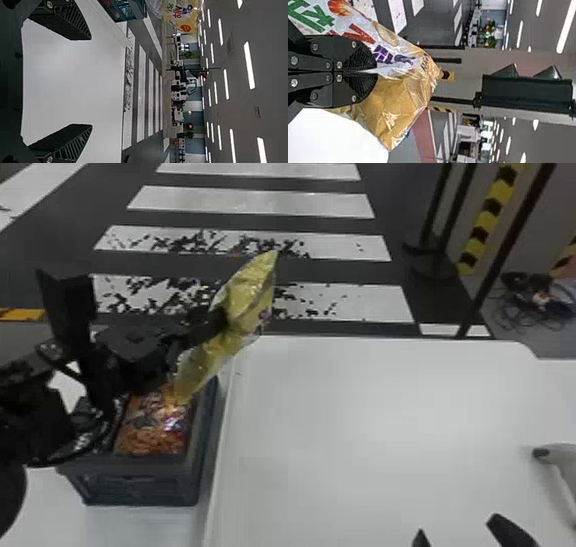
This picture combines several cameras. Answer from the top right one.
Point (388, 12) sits 2.3m from the camera.
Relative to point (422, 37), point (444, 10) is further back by 1.5m.
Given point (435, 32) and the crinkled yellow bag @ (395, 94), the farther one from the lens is point (435, 32).
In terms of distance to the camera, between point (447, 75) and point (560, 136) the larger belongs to point (560, 136).
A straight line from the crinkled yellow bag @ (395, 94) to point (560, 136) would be 4.7m long.
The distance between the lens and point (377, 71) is 0.2m.
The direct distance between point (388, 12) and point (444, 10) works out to 3.1m.
